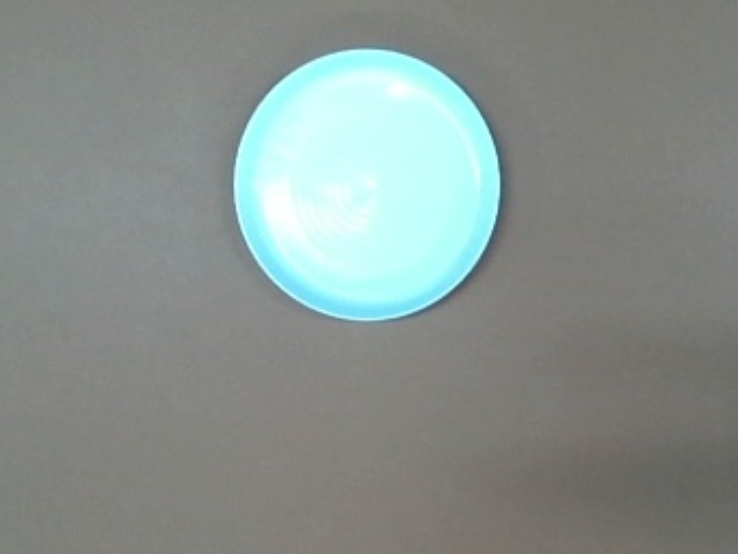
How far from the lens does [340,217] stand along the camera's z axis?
0.609m

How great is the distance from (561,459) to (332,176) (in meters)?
0.264

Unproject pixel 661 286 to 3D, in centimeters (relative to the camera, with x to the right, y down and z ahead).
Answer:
(21.0, 0.7, 59.3)

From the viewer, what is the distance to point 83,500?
0.637m

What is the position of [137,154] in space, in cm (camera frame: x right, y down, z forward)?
(-16.5, -8.6, 62.9)

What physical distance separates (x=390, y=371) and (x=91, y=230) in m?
0.240

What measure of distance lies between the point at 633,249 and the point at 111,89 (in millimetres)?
389

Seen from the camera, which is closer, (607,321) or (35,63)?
(607,321)

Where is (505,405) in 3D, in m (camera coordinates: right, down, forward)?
(0.100, 0.095, 0.605)

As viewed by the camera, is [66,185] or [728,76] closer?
[728,76]

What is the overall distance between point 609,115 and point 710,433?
0.241 meters

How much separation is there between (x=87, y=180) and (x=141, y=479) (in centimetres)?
22.3

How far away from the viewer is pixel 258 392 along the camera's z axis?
623 mm

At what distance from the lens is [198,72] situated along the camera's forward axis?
2.047 ft

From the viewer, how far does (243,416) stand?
0.624m

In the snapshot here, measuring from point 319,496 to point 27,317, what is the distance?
10.01 inches

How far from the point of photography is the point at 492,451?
1.988 ft

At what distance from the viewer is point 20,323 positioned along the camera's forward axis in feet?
2.098

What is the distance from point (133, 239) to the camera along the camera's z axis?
2.068ft

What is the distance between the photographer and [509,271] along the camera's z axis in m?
0.604
